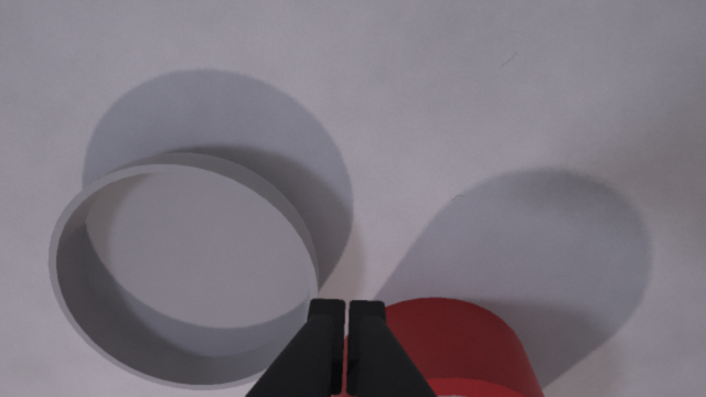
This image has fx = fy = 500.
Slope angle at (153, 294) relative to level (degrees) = 0
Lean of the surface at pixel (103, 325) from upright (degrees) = 5
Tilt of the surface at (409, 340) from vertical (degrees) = 0
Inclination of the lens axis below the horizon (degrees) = 66
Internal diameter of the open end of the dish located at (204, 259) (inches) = 4
